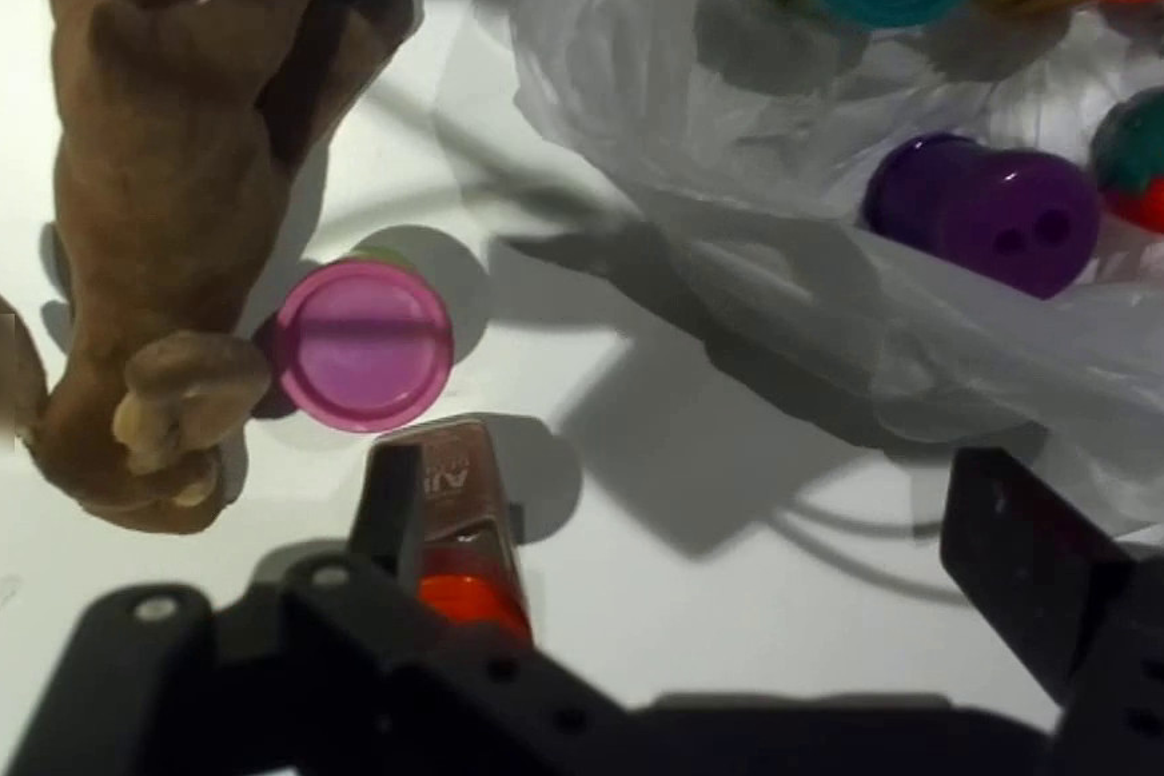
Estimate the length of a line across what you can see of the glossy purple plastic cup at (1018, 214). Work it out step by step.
Physical size ≈ 6.8 cm
Edge pixels: (883, 161), (1094, 245)
Apparent size = √((1094 - 883)² + (245 - 161)²) = 227 px
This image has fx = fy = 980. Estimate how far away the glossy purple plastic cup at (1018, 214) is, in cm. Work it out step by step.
Depth = focal length × physical size / apparent size = 980 × 6.8 / 227 = 29.4 cm
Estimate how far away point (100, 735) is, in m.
0.089
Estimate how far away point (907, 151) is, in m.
0.319
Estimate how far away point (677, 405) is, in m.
0.349
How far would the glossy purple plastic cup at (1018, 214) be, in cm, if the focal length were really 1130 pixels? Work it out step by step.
Depth = focal length × physical size / apparent size = 1130 × 6.8 / 227 = 33.9 cm
